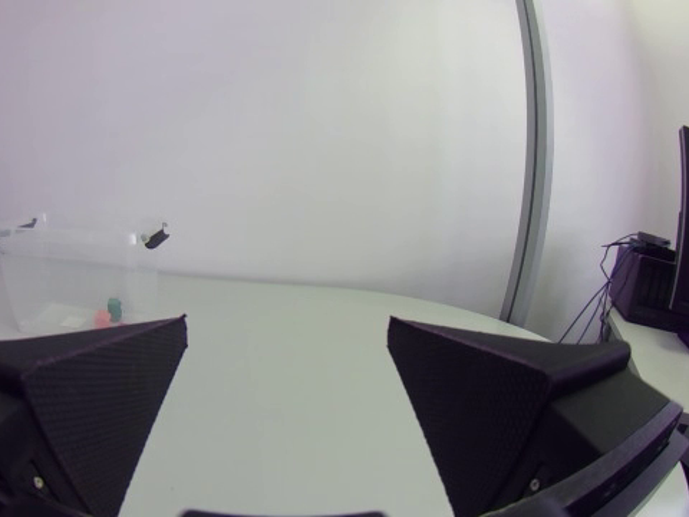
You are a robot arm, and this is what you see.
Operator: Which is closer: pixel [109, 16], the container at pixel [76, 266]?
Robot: The container at pixel [76, 266]
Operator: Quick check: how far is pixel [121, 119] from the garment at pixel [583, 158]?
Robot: I can't find the garment in this picture.
